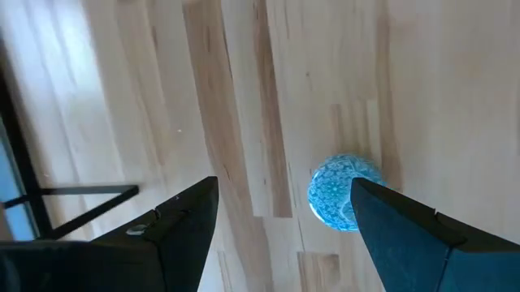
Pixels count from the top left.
The lateral correction needed for the pale blue holder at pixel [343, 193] is to the right.
Looking down the gripper's axis, the fingertips are behind the pale blue holder by 10.0 centimetres.
